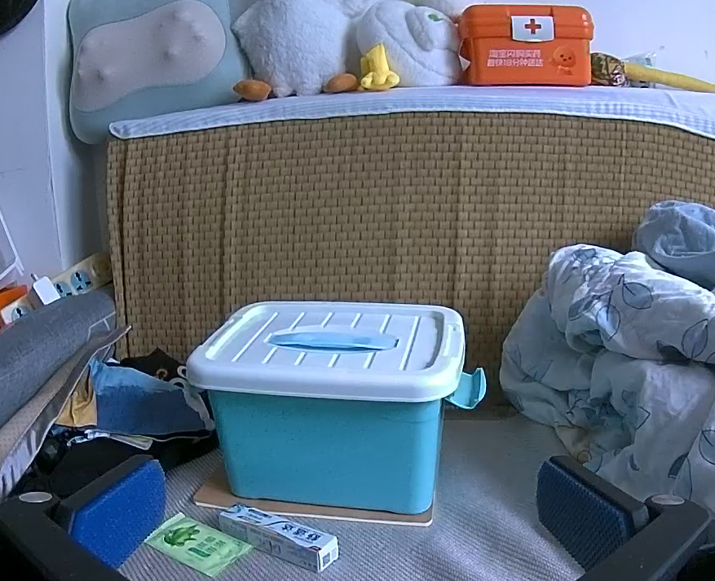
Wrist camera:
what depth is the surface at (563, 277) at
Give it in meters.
0.646 m
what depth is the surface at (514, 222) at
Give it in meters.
0.819 m
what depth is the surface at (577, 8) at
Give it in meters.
0.785 m
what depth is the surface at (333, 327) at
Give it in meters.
0.640 m
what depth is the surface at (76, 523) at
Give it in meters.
0.088 m
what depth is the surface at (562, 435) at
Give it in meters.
0.643 m
